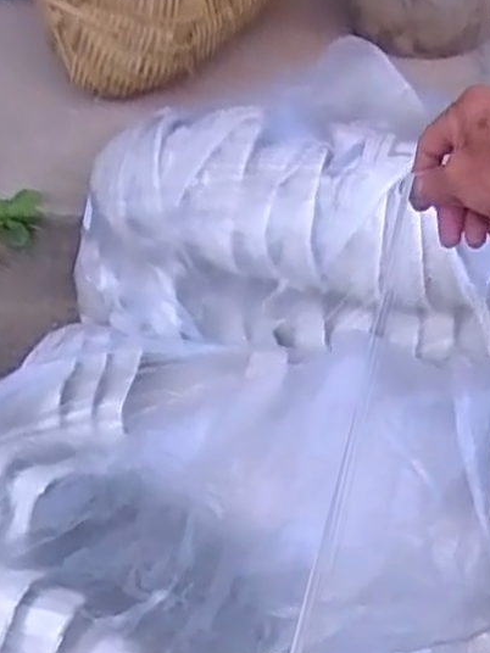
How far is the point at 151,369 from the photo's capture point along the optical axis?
767mm

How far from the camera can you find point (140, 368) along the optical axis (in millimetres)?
769

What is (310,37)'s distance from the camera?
57.37 inches

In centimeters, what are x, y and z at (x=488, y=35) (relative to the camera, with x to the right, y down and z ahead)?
(38.4, -45.3, 135.2)

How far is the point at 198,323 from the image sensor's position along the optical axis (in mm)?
857

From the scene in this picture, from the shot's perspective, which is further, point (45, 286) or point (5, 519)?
point (45, 286)

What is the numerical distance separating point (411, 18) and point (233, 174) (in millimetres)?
518

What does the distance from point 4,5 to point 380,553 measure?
1157 millimetres

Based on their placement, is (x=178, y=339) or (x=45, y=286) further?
(x=45, y=286)

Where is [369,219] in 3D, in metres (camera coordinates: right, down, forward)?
(0.117, -0.097, 0.786)

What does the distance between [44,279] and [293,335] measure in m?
0.42

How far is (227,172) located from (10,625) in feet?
1.53

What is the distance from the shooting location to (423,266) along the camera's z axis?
31.40 inches

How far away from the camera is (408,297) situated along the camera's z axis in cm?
82.3

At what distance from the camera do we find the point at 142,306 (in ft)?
2.82

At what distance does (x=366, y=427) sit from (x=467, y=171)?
0.22 metres

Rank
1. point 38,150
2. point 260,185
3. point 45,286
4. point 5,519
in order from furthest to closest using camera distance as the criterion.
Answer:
point 38,150 > point 45,286 > point 260,185 > point 5,519

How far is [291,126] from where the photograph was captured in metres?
0.86

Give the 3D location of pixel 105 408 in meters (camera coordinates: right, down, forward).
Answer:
(-0.122, 0.074, 0.734)

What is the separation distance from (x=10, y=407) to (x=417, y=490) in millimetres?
402

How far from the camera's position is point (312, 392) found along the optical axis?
711 millimetres

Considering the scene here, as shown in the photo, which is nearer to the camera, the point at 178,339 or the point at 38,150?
the point at 178,339

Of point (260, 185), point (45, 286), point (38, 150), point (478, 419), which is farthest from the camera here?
point (38, 150)
